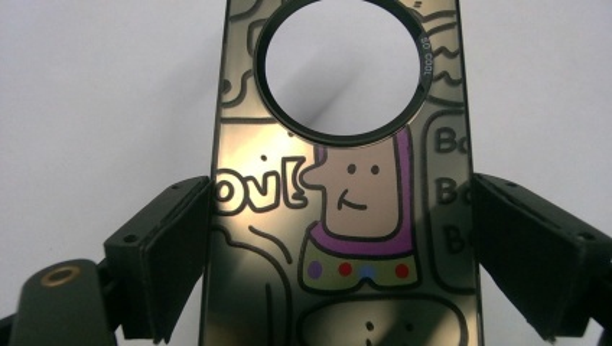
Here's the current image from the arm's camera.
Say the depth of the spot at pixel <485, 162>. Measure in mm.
It's roughly 154 mm from the lens.
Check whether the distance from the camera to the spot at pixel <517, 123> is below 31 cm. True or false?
True.
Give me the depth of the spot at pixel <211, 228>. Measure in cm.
8.4 cm or so.
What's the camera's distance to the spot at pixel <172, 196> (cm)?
I'd say 7.8 cm.
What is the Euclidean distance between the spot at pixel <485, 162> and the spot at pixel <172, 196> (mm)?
Looks like 144 mm.
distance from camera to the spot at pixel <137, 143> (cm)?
Approximately 15.6 cm.
